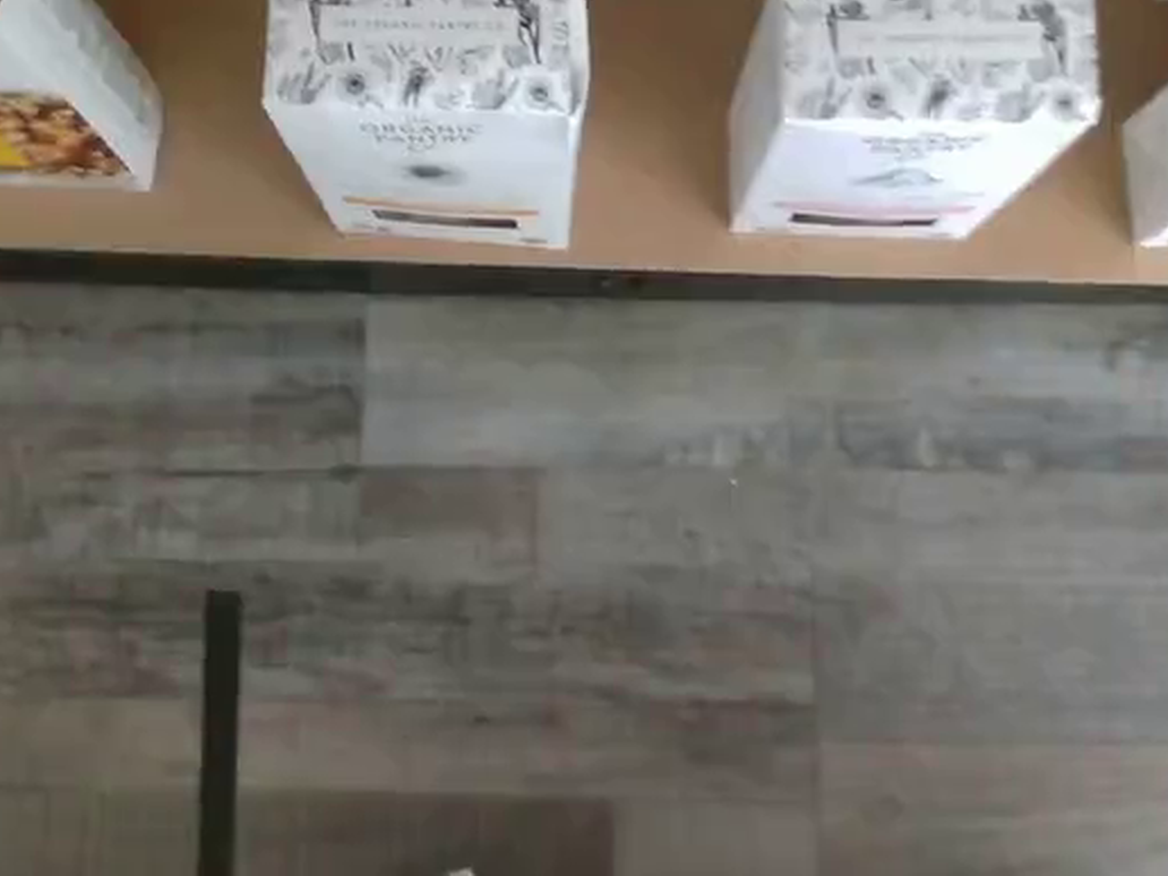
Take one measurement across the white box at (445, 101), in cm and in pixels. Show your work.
Physical size ≈ 12.2 cm
Opposite edges: (266, 88), (582, 111)
Apparent size = sqrt((582 - 266)^2 + (111 - 88)^2) = 317 px
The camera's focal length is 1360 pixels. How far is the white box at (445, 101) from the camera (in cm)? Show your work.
Distance from the camera = focal length * physical size / apparent size = 1360 * 12.2 / 317 = 52.3 cm
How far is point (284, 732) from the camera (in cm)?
73.0
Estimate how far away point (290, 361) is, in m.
0.767
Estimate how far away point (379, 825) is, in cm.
72.1
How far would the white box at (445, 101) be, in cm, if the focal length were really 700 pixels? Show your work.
Distance from the camera = focal length * physical size / apparent size = 700 * 12.2 / 317 = 26.9 cm
